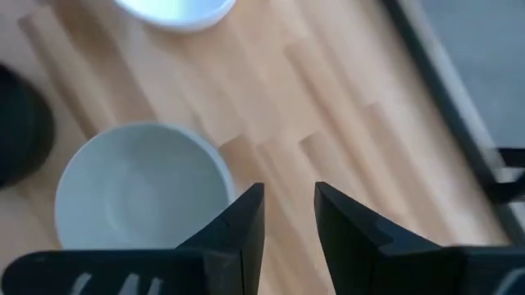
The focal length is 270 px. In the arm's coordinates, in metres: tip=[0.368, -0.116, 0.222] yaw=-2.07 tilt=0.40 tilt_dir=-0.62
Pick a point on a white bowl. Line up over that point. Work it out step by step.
White bowl: pixel (146, 188)
Where the gripper would land: (266, 170)
Error right in the image ≈ -0.150 m
Error up in the image ≈ -0.023 m
Image right, in the arm's axes = (cos(yaw), sin(yaw)) = (cos(-2.07), sin(-2.07)) = (-0.479, -0.878)
Image up, in the arm's axes = (-sin(yaw), cos(yaw)) = (0.878, -0.479)
Move = error right * image right + error up * image up = -0.150 * (-0.479, -0.878) + (-0.023) * (0.878, -0.479) = (0.052, 0.143) m
Target = tip + move = (0.368, -0.116) + (0.052, 0.143) = (0.420, 0.027) m
Length of the move = sqrt(0.052^2 + 0.143^2) = 0.152 m
Lined up already (within 0.02 m)? 0.152 >= 0.02, so no
